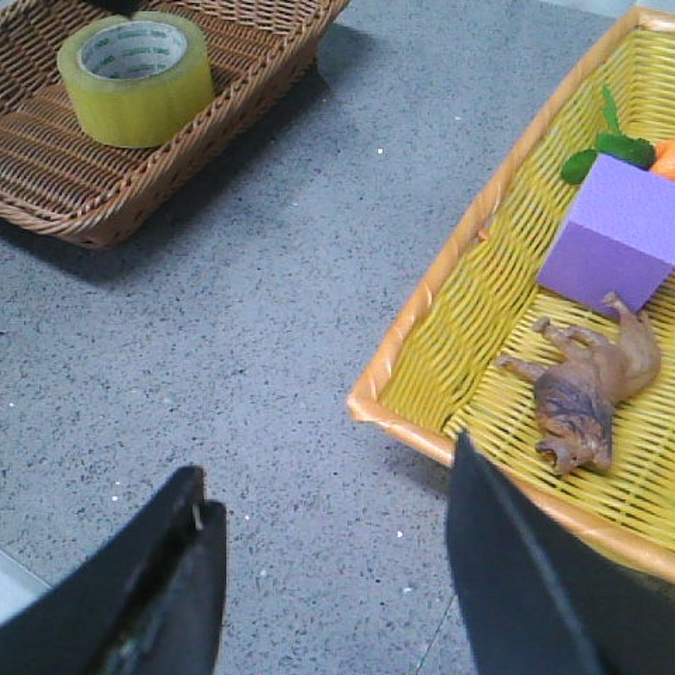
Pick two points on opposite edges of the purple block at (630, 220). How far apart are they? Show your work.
True size ≈ 8.2 cm
Opposite edges: (590, 306), (653, 174)
Size in pixels = sqrt((653 - 590)^2 + (306 - 174)^2) = 146 px
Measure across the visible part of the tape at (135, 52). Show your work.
True size ≈ 10.3 cm
Opposite edges: (68, 92), (208, 68)
Size in pixels = sqrt((208 - 68)^2 + (92 - 68)^2) = 142 px
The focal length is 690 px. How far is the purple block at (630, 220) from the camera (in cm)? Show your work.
Distance from the camera = focal length * true size / size in pixels = 690 * 8.2 / 146 = 38.8 cm
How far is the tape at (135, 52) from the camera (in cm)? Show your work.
Distance from the camera = focal length * true size / size in pixels = 690 * 10.3 / 142 = 50.0 cm
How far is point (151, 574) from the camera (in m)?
0.08
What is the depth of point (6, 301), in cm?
46.2
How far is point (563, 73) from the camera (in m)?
0.58
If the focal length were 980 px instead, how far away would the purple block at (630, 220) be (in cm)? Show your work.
Distance from the camera = focal length * true size / size in pixels = 980 * 8.2 / 146 = 55.0 cm
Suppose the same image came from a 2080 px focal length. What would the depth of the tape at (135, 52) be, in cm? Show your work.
Distance from the camera = focal length * true size / size in pixels = 2080 * 10.3 / 142 = 150.9 cm
